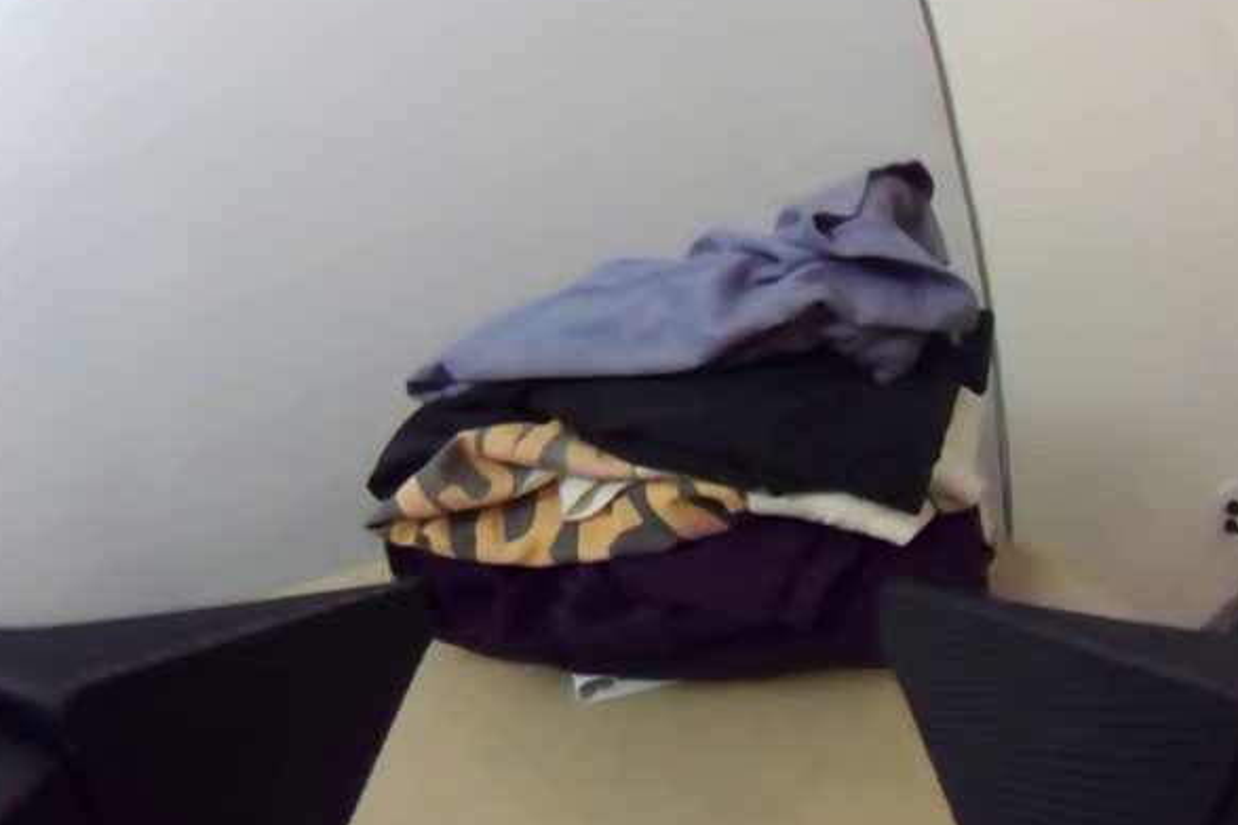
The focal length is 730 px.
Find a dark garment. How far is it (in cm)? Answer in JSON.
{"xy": [747, 604], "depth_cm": 28.9}
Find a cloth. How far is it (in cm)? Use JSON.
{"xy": [488, 505], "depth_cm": 35.4}
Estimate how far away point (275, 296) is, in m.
0.592
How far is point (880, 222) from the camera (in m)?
0.300
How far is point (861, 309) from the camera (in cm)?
29.0
